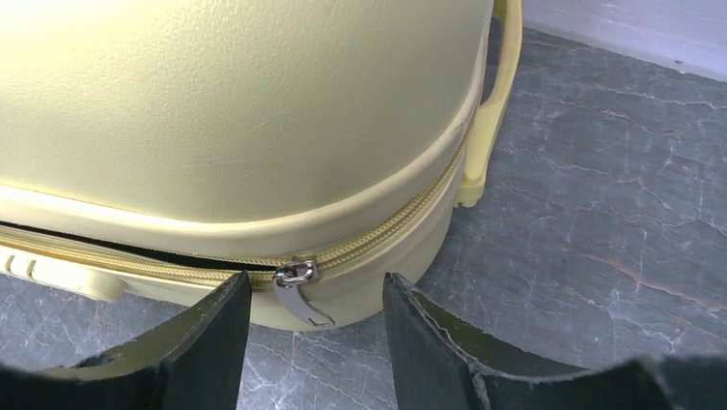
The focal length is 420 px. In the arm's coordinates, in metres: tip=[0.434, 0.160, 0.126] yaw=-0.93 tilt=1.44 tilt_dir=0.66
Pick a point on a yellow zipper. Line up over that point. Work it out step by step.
Yellow zipper: pixel (44, 246)
Going straight down, the gripper lands at: (316, 280)
Error right in the image ≈ -0.110 m
Error up in the image ≈ 0.020 m
Image right, in the arm's axes = (cos(yaw), sin(yaw)) = (cos(-0.93), sin(-0.93)) = (0.598, -0.802)
Image up, in the arm's axes = (-sin(yaw), cos(yaw)) = (0.802, 0.598)
Move = error right · image right + error up · image up = -0.110 · (0.598, -0.802) + 0.020 · (0.802, 0.598) = (-0.050, 0.100) m
Goal = tip + move = (0.434, 0.160) + (-0.050, 0.100) = (0.384, 0.260) m
Distance to move = √((-0.050)² + 0.100²) = 0.112 m
Already lined up (within 0.02 m)? 0.112 ≥ 0.02, so no
